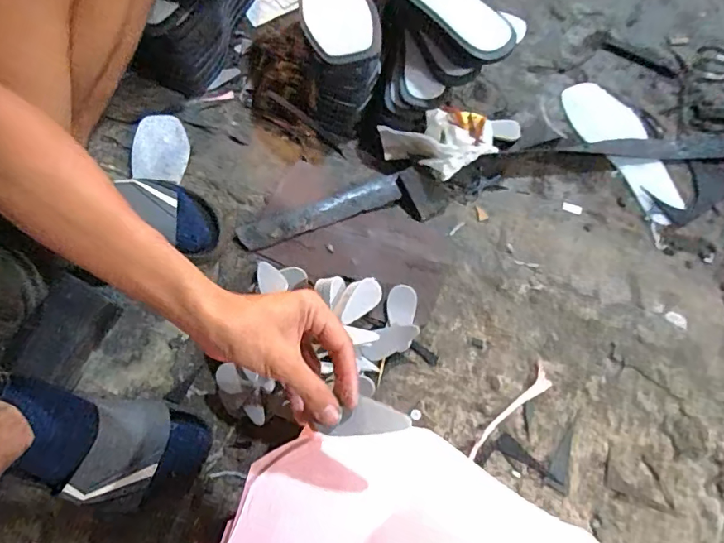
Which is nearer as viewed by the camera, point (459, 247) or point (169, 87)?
point (459, 247)

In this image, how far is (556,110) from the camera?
762 mm

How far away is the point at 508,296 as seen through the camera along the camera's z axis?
2.004 ft

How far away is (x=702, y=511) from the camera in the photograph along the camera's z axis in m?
0.554

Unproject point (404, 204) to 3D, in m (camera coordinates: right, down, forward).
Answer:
(0.053, -0.093, 0.659)

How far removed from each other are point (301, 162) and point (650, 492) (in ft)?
1.837

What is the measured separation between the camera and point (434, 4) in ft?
2.039

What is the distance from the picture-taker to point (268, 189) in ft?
2.082

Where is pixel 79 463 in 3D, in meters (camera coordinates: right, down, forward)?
(-0.275, 0.186, 0.441)

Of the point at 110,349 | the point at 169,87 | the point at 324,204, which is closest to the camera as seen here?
the point at 110,349

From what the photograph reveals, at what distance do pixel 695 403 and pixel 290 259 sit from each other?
475mm

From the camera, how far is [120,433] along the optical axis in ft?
1.476

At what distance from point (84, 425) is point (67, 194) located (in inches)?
9.70

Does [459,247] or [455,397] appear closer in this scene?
[455,397]

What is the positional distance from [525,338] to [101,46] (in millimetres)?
538

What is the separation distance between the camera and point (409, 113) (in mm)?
667

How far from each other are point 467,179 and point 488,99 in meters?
0.148

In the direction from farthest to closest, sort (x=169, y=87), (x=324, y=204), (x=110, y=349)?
(x=169, y=87) > (x=324, y=204) > (x=110, y=349)

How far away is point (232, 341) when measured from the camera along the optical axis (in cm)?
33.5

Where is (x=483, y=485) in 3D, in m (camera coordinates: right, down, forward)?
(0.102, 0.185, 0.442)

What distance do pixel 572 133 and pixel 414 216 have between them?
0.293m

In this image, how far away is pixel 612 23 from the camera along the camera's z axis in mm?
811
